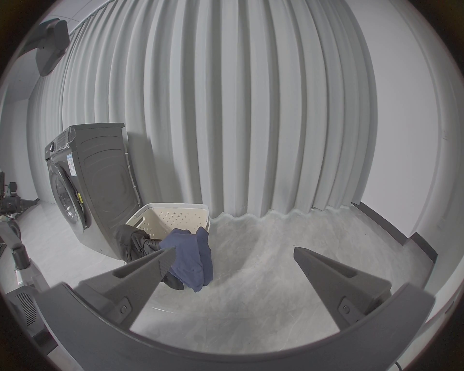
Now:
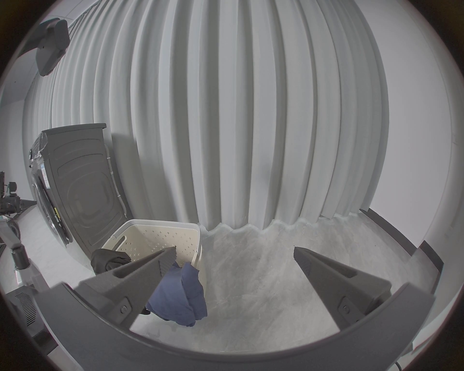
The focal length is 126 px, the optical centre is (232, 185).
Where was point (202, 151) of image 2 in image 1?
[208, 148]
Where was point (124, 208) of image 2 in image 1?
[138, 198]
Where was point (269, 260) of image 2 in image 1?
[265, 241]
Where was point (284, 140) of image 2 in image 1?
[277, 139]
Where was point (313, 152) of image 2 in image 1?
[304, 149]
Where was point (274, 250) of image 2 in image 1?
[270, 234]
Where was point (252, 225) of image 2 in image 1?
[251, 214]
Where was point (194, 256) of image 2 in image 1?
[205, 224]
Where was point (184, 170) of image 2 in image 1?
[192, 165]
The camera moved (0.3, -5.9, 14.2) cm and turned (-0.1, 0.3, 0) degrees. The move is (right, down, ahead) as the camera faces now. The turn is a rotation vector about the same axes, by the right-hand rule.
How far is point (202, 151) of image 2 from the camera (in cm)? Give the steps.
Match in image 1: (208, 148)
Lens distortion: small
Without the rotation = (208, 148) rotated by (0.1, -0.3, 0) degrees = (207, 148)
Parallax in x = 207 - 202 = 5 px, too small to triangulate
Depth ≈ 68.6 cm
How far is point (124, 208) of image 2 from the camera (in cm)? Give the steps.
Match in image 1: (138, 198)
Lens distortion: too large to triangulate
Depth ≈ 68.9 cm
